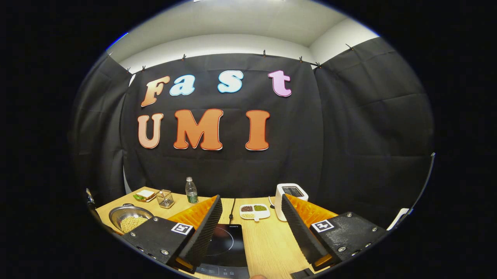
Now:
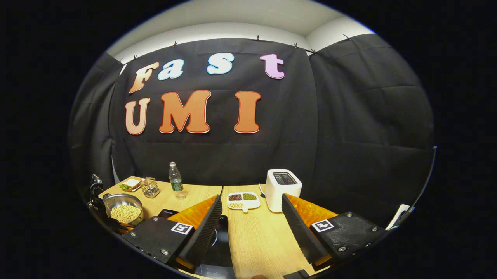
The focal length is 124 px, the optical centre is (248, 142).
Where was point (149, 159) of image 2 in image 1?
[162, 172]
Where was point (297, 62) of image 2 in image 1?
[303, 77]
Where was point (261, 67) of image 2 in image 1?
[269, 85]
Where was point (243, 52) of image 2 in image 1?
[251, 69]
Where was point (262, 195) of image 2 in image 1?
[272, 206]
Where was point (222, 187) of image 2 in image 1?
[234, 199]
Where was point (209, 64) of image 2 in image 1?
[219, 82]
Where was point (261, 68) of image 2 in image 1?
[269, 86]
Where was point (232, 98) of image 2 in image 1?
[243, 117]
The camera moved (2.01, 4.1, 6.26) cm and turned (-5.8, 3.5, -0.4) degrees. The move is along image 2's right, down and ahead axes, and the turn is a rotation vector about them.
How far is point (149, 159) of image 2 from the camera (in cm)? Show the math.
In image 1: (162, 172)
Lens distortion: too large to triangulate
Estimated depth ≈ 70.5 cm
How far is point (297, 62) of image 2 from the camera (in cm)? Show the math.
In image 1: (303, 77)
Lens distortion: too large to triangulate
Estimated depth ≈ 79.5 cm
